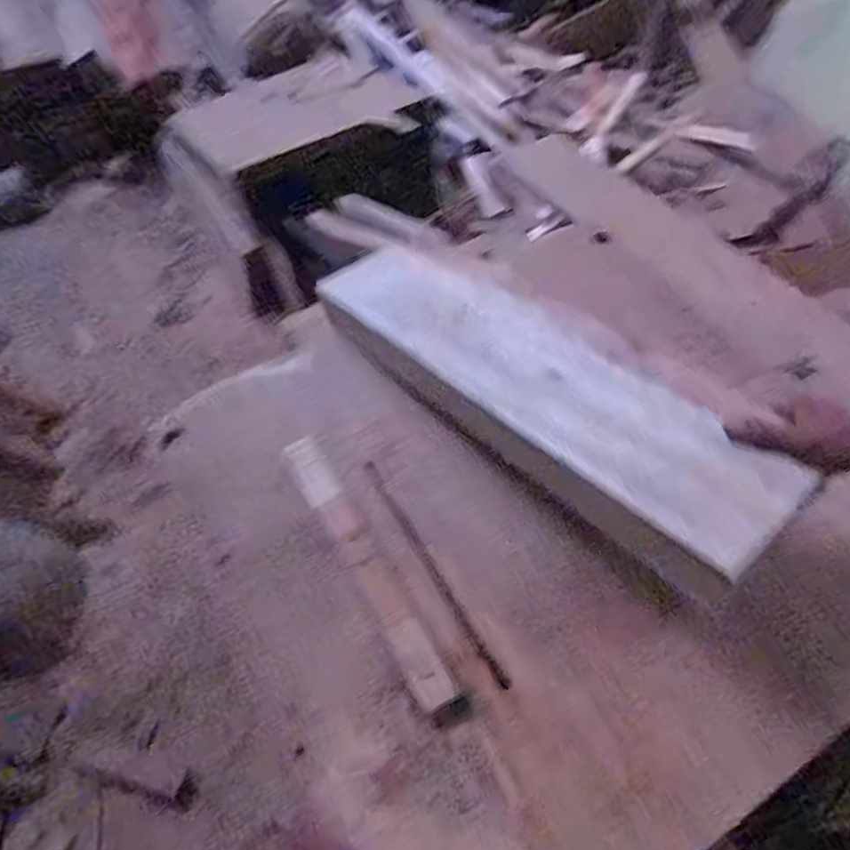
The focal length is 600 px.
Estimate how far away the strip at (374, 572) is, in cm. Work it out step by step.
Endpoints: (291, 444), (453, 719)
Physical size ≈ 34.6 cm
Apparent size = √((453 - 291)² + (719 - 444)²) = 319 px
Distance from the camera = focal length × physical size / apparent size = 600 × 34.6 / 319 = 65.1 cm
